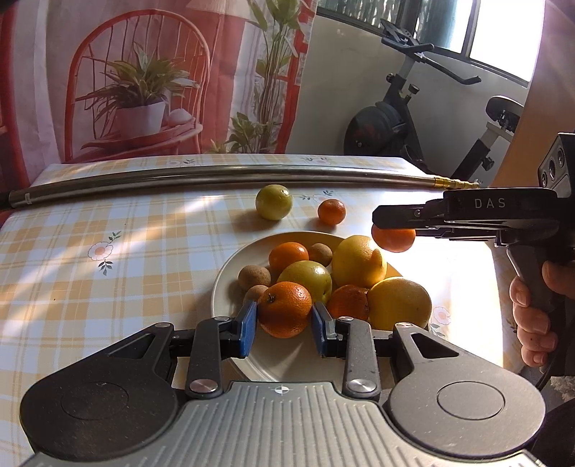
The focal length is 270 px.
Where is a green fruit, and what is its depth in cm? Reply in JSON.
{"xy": [274, 201], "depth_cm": 32.5}
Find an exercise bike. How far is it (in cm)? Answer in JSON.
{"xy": [382, 128], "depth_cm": 121.4}
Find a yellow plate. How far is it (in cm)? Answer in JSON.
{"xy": [274, 359], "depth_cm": 19.5}
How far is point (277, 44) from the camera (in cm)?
75.8
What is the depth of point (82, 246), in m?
0.247
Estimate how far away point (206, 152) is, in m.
0.816
